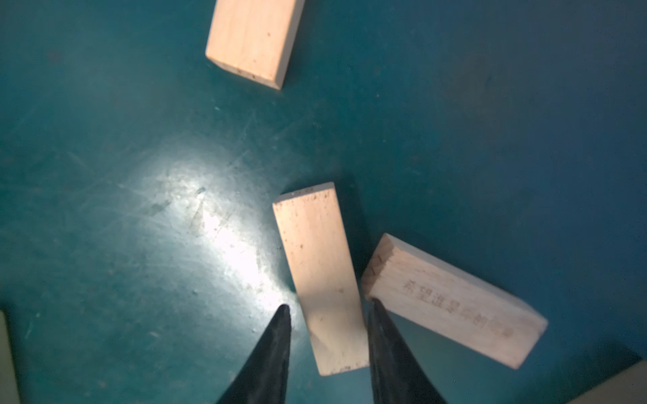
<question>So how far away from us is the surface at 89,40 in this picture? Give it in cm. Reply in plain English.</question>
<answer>The surface at 89,40 sits 8.6 centimetres from the camera.</answer>
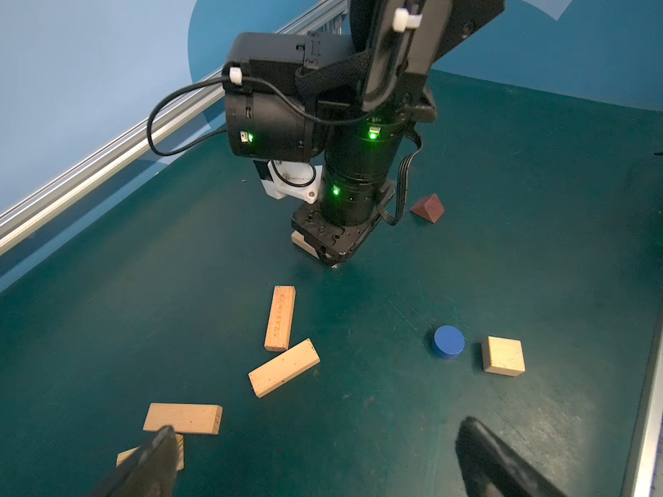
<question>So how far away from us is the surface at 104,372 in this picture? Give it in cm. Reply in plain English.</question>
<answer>The surface at 104,372 sits 30.6 centimetres from the camera.</answer>
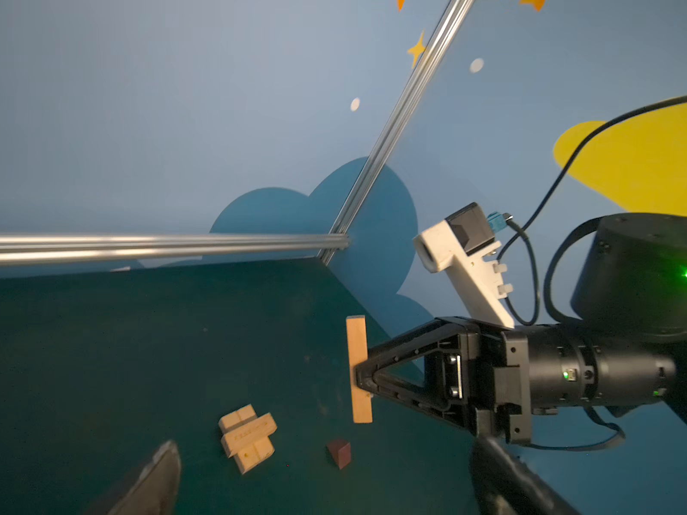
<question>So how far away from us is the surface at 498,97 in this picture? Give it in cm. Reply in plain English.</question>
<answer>The surface at 498,97 sits 65.6 centimetres from the camera.</answer>
